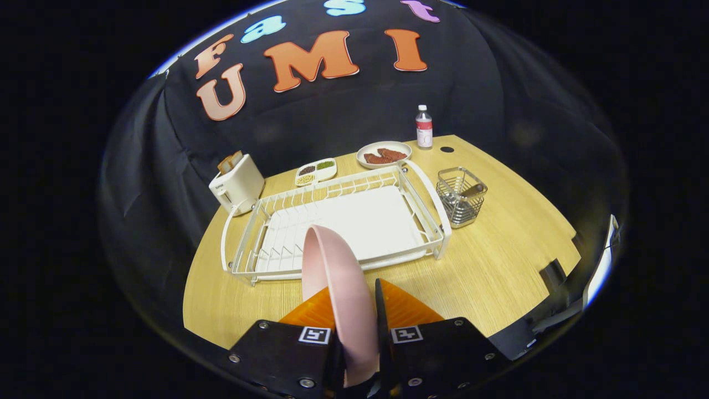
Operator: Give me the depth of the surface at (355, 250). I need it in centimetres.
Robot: 32.9 cm.
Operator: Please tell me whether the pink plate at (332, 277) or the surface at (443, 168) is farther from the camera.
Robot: The surface at (443, 168).
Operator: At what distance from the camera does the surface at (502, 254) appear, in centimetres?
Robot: 24.9 cm.
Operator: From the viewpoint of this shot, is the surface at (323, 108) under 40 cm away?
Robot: Nope.
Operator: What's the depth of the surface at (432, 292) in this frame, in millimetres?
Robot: 237 mm.
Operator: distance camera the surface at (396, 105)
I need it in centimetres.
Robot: 62.3 cm.
